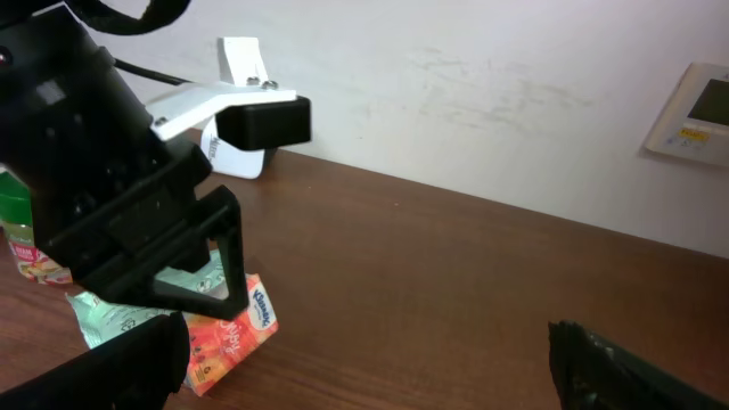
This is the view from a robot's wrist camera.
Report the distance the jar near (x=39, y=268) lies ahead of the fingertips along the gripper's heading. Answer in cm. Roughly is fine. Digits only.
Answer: 17
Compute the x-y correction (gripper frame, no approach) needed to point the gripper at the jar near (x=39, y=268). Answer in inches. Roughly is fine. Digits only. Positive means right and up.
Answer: [-10, -4]
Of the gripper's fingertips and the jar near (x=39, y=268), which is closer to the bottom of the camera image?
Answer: the gripper's fingertips
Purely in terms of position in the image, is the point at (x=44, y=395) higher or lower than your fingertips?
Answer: lower
